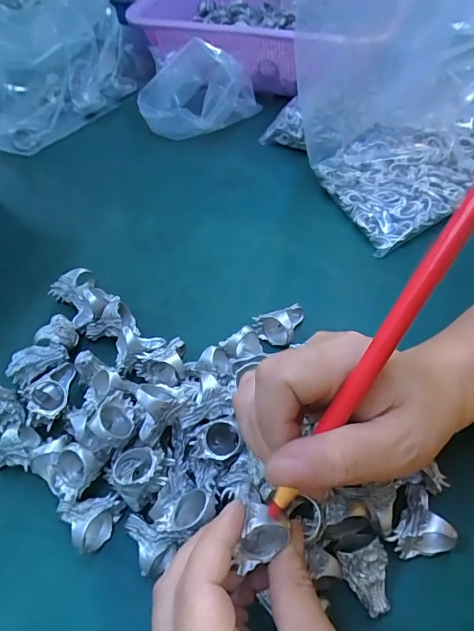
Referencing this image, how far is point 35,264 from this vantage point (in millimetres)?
395

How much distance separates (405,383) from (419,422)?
0.056 ft

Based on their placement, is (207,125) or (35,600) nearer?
(35,600)

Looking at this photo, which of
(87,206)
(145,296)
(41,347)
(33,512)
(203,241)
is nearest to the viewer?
(33,512)

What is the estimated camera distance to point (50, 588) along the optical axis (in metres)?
0.24

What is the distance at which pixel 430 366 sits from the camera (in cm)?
19.7

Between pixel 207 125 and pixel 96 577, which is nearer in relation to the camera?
pixel 96 577

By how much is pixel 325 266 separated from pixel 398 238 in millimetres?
66

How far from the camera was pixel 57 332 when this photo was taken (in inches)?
12.47

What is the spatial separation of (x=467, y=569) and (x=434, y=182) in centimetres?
30.1

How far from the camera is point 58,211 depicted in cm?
43.5

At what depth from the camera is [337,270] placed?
358mm

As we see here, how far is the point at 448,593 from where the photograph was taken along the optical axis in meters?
0.21

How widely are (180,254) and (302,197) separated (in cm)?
13.2

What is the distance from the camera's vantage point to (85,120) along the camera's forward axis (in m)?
0.53

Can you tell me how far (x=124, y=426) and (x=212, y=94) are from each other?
14.05 inches

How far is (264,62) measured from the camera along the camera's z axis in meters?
0.48

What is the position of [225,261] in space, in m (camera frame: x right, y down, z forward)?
(-0.010, -0.049, 0.379)

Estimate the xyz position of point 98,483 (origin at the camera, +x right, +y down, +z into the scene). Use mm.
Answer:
(-85, 104, 257)

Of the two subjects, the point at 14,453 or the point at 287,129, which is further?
the point at 287,129

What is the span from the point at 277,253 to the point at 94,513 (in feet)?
0.82

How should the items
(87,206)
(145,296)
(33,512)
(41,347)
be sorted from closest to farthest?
(33,512)
(41,347)
(145,296)
(87,206)

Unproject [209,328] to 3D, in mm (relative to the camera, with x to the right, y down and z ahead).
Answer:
(-22, 11, 335)
